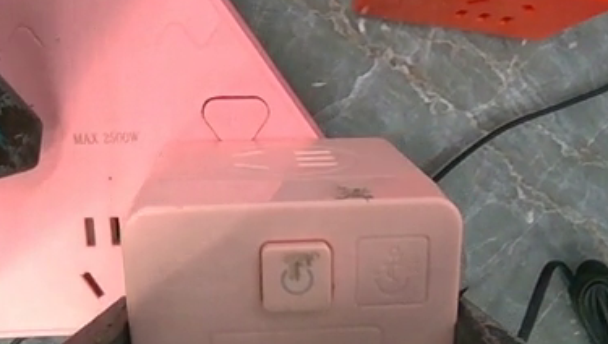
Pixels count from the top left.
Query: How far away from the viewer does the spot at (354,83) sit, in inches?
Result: 8.5 inches
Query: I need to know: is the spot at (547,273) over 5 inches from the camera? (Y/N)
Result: Y
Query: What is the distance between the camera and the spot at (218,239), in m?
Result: 0.118 metres
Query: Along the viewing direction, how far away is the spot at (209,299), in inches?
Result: 4.7 inches
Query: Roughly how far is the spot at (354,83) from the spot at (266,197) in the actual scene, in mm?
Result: 102 millimetres
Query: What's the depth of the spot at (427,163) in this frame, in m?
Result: 0.218 metres
